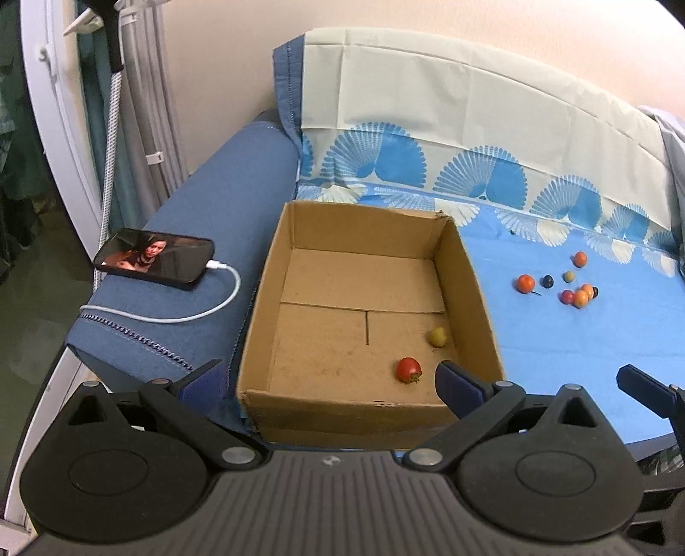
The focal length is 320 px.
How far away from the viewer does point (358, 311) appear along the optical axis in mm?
491

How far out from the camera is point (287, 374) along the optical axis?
403 mm

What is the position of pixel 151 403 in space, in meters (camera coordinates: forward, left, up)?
(0.076, 0.052, -0.034)

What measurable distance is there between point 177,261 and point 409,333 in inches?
13.28

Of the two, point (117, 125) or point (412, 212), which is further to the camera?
point (117, 125)

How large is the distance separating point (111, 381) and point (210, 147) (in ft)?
3.04

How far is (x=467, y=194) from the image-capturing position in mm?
761

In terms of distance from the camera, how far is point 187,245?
0.36 meters

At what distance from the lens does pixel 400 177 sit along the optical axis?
2.494ft

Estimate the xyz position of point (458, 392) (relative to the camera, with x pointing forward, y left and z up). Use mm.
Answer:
(111, -47, -41)

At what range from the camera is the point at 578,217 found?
0.73 m

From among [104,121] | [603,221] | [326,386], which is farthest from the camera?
[603,221]

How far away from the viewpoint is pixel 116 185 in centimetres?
69.8

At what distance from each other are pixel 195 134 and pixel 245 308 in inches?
33.40

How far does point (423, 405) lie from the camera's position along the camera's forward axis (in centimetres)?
28.1

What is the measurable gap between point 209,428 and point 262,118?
34.64 inches

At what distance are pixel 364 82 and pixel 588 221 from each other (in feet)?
2.51

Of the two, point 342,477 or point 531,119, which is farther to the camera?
point 531,119

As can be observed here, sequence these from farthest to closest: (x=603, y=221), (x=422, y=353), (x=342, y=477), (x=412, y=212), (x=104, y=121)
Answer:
(x=603, y=221) → (x=104, y=121) → (x=412, y=212) → (x=422, y=353) → (x=342, y=477)

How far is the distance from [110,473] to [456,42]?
2.849 feet

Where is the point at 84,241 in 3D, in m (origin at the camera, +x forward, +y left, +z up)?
(0.860, 0.881, 0.161)

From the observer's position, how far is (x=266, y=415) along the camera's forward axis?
30.6cm

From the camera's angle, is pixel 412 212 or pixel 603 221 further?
pixel 603 221
